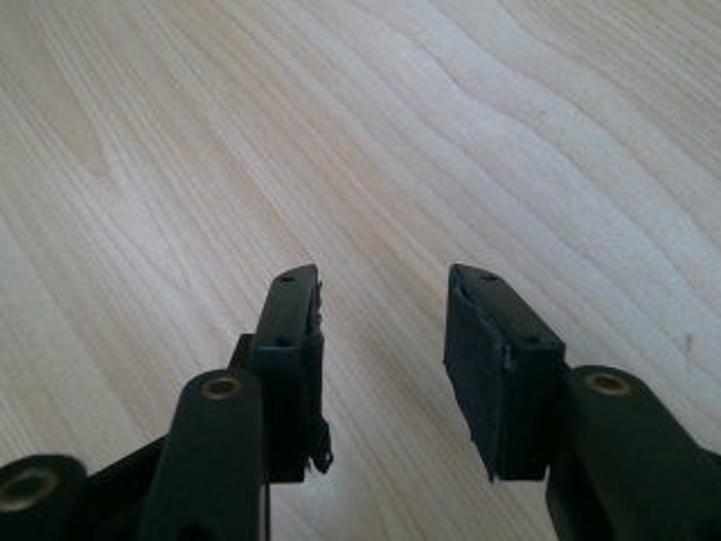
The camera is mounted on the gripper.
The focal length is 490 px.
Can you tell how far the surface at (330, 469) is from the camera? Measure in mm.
~141 millimetres.
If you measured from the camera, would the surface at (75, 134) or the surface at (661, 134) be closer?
The surface at (661, 134).
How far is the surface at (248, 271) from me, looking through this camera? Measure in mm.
~152 millimetres.
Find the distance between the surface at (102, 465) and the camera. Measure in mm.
~149 millimetres.
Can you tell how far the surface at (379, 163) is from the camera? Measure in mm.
~153 millimetres.
